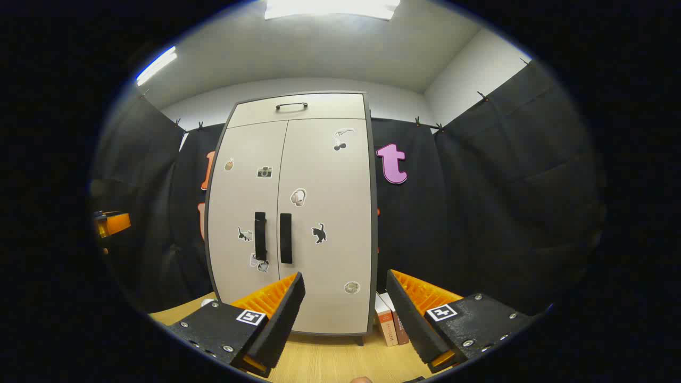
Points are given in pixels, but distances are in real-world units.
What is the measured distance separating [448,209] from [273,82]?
9.882 feet

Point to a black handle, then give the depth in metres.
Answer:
(291,106), 0.546 metres

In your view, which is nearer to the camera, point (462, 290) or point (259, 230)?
point (259, 230)

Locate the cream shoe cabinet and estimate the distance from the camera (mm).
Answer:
(319, 175), 483 mm

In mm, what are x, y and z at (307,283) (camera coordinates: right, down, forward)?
(-94, 278, 412)

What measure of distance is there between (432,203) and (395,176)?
0.286 meters

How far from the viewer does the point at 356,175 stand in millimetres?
481

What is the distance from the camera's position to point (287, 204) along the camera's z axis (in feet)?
1.522

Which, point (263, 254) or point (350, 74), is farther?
point (350, 74)

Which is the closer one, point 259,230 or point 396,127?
point 259,230

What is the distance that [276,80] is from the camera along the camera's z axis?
2.024 metres

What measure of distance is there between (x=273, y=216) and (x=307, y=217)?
10.3cm

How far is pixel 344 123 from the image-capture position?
525 millimetres

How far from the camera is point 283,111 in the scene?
0.540 metres

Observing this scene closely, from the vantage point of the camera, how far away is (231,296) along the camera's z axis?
41.6 cm

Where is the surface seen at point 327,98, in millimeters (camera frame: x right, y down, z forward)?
(-54, -426, 557)

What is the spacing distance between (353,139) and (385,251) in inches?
24.76

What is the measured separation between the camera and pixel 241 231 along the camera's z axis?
0.450 m

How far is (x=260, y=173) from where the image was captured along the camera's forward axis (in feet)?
1.592
